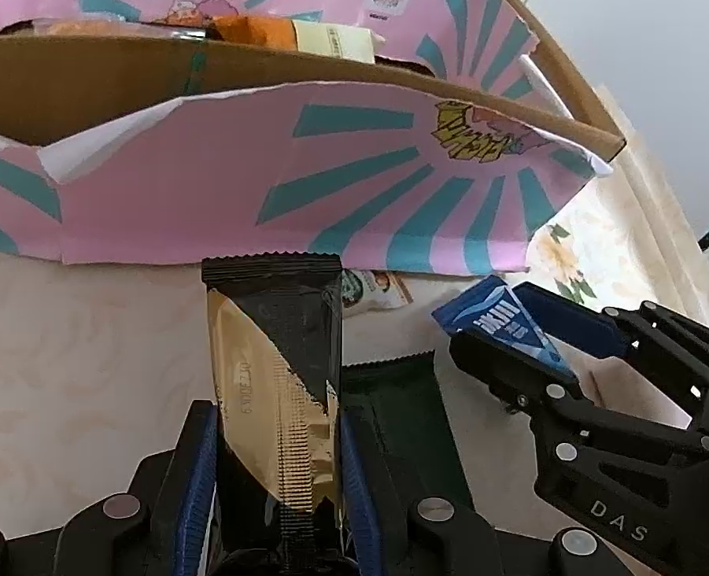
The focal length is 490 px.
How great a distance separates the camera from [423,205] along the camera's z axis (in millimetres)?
198

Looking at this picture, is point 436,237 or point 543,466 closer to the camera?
point 543,466

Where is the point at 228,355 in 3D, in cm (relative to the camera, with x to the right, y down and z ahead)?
(-3.2, 1.7, 12.0)

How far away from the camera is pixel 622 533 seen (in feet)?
0.366

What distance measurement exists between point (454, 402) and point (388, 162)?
10.4 centimetres

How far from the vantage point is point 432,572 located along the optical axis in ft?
0.223

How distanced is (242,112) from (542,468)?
0.445ft

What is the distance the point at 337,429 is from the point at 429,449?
0.079 metres

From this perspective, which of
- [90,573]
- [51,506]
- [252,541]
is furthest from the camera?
[51,506]

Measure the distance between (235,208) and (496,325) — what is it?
0.363 feet

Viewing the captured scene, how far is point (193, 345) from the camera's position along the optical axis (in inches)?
6.75

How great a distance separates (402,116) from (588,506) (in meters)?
0.132

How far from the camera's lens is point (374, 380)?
0.187 metres

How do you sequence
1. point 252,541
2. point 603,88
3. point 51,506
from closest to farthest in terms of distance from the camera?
point 252,541 < point 51,506 < point 603,88

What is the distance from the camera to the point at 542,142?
0.174m

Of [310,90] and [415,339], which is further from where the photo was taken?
[415,339]

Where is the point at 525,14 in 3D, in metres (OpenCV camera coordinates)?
(0.104, -0.155, 0.234)

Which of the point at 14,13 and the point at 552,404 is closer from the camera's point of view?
the point at 552,404

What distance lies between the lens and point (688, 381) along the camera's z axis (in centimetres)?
16.4

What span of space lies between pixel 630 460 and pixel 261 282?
0.124 m

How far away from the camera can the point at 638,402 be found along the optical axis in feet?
0.711

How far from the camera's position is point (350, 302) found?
8.00 inches

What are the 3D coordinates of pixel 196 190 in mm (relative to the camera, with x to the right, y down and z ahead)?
(-53, -34, 156)
